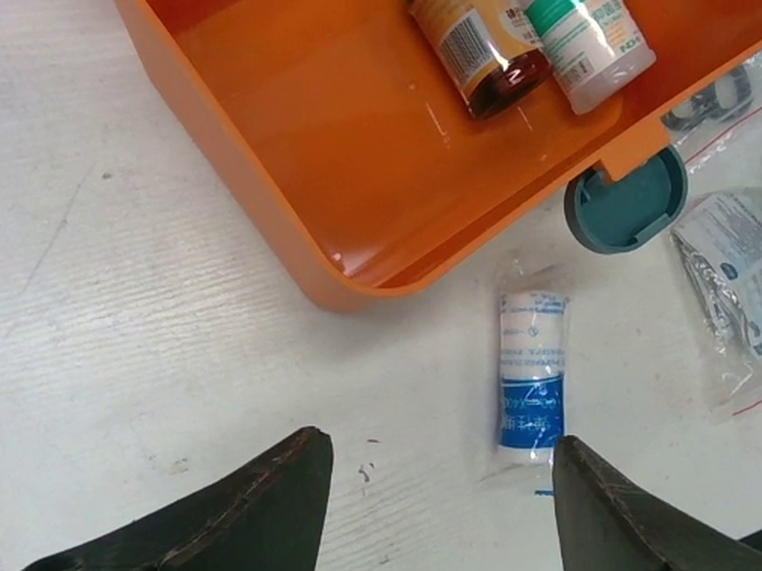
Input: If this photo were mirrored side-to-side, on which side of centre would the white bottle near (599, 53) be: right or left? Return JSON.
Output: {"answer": "left"}
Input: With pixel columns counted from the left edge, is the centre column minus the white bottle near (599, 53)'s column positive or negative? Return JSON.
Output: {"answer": "negative"}
